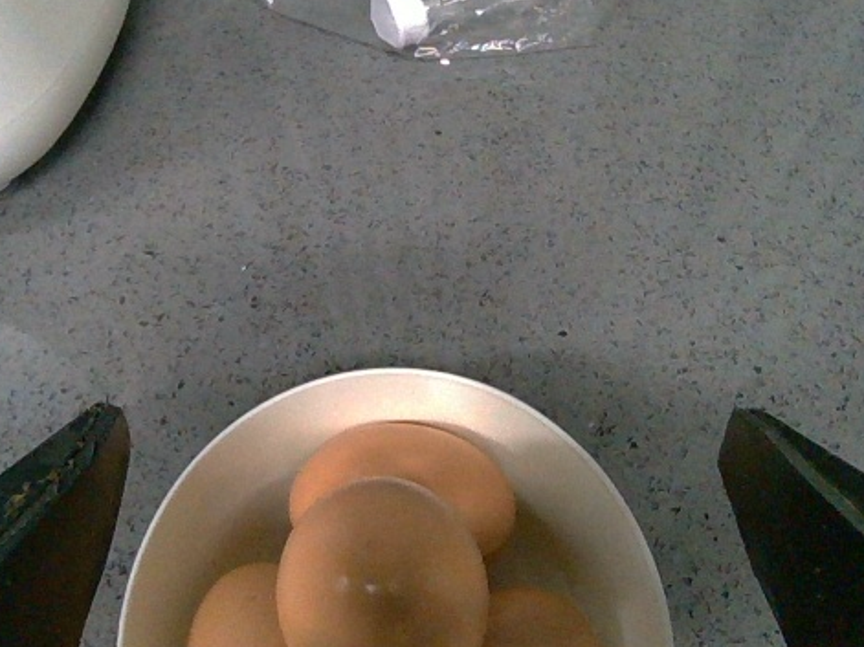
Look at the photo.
For a straight-on approach to the egg at pixel 384,580, shift the end effector 0.3 centimeters left and 4.5 centimeters down.
My fingers reach the bowl at pixel 576,543 once I move 4.5 centimeters right, 7.5 centimeters down and 4.1 centimeters forward.
The remaining forward travel before the fingers are even with the egg at pixel 384,580 is 0.9 centimeters.
